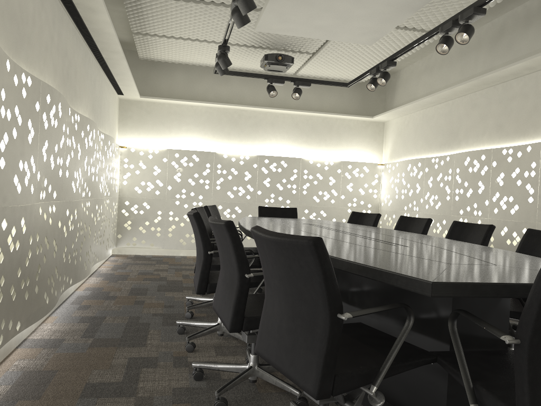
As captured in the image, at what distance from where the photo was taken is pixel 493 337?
1.60m

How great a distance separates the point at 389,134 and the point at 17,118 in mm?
5363

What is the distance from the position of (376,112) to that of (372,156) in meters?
0.64

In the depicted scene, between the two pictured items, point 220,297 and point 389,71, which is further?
point 389,71

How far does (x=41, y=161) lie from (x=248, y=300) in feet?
4.56

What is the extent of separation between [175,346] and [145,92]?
435 centimetres

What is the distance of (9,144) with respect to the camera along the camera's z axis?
2039mm

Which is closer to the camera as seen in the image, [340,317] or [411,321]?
[340,317]

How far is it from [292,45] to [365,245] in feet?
11.4

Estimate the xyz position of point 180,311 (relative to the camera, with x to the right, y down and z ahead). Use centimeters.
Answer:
(-64, 78, 337)

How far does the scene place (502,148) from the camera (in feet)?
13.9

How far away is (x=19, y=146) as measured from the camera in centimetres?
217

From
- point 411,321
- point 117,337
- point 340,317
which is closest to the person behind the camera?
point 340,317

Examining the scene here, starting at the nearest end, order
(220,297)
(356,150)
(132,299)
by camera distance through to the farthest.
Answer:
1. (220,297)
2. (132,299)
3. (356,150)

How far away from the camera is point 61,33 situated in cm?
305

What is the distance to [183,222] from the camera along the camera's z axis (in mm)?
6152

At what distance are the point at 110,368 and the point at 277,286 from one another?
1.20 meters

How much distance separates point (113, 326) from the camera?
9.55ft

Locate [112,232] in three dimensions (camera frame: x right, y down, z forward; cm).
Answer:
(-191, 36, 567)

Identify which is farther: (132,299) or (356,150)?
(356,150)

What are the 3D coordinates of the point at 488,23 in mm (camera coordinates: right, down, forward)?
(2138, -1760, 4597)

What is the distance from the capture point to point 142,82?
6.14 m

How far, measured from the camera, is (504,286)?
1.27 m
